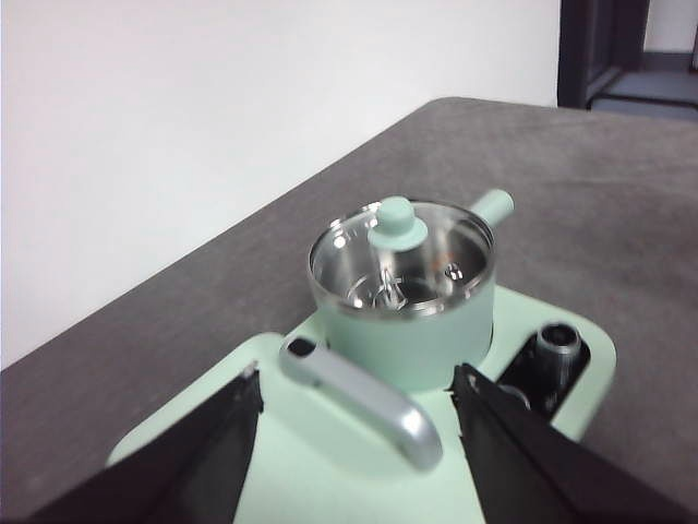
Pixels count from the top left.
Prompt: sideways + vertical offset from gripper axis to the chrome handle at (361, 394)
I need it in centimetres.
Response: Go 0cm to the right and 13cm down.

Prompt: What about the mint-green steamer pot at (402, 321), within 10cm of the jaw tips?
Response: no

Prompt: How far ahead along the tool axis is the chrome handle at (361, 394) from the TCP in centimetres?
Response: Approximately 17cm.

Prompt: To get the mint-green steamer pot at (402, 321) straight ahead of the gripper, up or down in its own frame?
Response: The gripper should go down.

